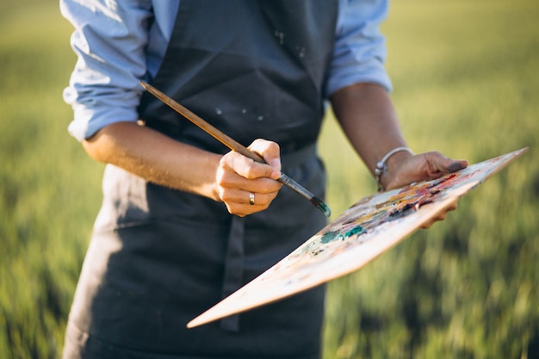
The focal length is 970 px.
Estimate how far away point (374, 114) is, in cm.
149.9
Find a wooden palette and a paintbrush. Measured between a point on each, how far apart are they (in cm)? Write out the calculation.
Wooden palette: at (357, 238), depth ≈ 115.4 cm
Paintbrush: at (235, 146), depth ≈ 116.9 cm
Difference across the image ≈ 18.3 cm
Depth difference = 116.9 − 115.4 = 1.5 cm
Distance = √(difference across the image² + depth difference²) = √(18.3² + 1.5²) = 18.4 cm
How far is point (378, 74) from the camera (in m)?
1.547
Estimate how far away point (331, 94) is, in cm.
156.7
